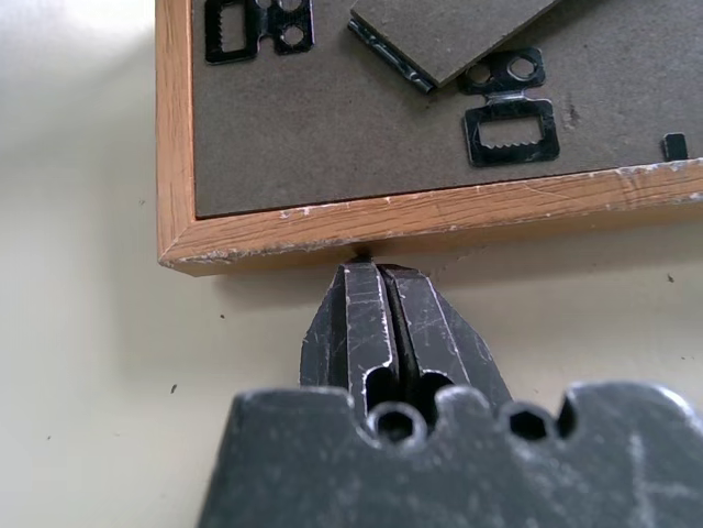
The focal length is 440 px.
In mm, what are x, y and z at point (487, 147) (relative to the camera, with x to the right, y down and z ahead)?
(32, -26, 97)

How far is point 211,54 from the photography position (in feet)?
0.368

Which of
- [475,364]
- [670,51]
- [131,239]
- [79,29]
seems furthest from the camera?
[79,29]

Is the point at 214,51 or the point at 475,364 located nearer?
the point at 475,364

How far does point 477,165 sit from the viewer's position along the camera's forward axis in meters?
0.096

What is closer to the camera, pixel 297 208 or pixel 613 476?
pixel 613 476

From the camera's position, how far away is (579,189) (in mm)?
91

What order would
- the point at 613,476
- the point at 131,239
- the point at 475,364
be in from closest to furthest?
the point at 613,476
the point at 475,364
the point at 131,239

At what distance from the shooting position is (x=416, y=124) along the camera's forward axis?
10.0 cm

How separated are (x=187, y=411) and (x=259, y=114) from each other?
0.078 metres

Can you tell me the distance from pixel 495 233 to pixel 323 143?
45 millimetres

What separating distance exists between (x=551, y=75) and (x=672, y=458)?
85mm

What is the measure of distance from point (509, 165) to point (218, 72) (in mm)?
76

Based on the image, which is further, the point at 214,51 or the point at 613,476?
the point at 214,51

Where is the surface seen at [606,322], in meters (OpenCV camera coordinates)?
(0.065, 0.015, 0.106)

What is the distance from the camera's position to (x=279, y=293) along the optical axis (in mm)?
120

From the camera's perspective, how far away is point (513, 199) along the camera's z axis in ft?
0.305

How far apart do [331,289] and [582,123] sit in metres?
0.067

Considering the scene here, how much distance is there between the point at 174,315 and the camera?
12.1cm

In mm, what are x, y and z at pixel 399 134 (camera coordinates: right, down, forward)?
(12, -30, 100)

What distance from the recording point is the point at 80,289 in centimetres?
12.7

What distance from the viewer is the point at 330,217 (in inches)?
3.81

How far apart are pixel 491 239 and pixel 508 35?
0.047 m
